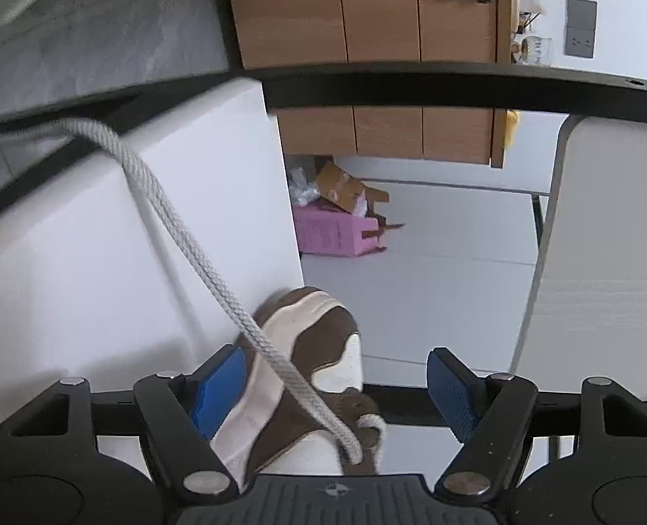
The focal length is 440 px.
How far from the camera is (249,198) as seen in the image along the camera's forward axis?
246 millimetres

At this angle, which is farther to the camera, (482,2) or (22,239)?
(482,2)

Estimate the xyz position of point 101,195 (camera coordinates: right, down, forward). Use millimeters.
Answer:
(-74, -22, 133)

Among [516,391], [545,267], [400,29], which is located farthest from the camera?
[400,29]

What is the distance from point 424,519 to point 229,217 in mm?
193

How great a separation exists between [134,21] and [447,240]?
3.157 ft

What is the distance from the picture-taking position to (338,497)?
0.058m

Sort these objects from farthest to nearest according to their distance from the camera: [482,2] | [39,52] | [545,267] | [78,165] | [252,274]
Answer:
[482,2]
[39,52]
[545,267]
[252,274]
[78,165]

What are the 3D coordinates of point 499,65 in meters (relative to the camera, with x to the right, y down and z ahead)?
(0.102, -0.114, 0.224)

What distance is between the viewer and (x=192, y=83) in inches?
10.09

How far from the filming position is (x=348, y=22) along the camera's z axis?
29.84 inches

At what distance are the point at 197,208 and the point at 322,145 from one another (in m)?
0.811

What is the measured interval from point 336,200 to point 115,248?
993mm

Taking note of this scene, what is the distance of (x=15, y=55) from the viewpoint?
40.8 centimetres

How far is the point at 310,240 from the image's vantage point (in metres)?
1.190

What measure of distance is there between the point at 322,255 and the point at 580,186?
39.13 inches

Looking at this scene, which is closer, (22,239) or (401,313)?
(22,239)

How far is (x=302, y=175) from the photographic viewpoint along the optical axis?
1.069 metres

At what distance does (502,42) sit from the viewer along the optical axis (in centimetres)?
69.6

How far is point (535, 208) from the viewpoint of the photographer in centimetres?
127.5

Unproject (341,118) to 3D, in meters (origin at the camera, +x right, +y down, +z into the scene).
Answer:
(0.037, -0.307, 0.907)

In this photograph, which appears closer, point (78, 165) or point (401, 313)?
point (78, 165)

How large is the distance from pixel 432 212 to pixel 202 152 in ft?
3.926
